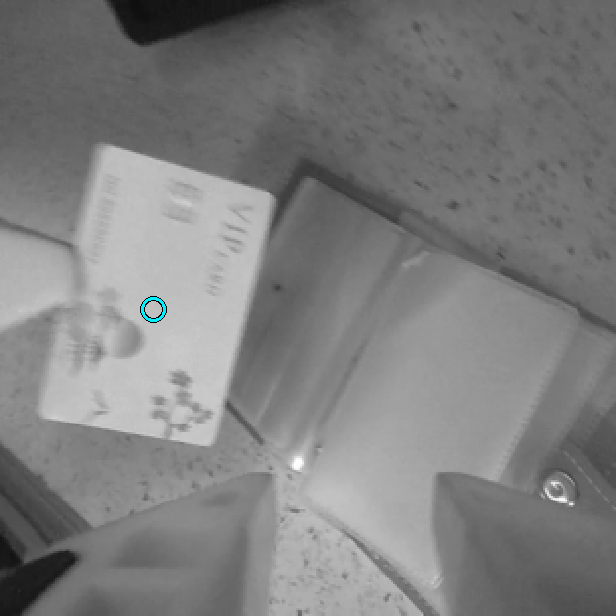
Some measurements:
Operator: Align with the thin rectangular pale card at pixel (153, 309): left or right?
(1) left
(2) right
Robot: (1) left
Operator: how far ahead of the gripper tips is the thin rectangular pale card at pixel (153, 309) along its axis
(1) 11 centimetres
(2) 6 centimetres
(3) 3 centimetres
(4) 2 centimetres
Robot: (2) 6 centimetres
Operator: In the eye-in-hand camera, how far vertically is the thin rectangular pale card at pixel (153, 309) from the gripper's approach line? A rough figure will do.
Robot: Up 1 centimetre.
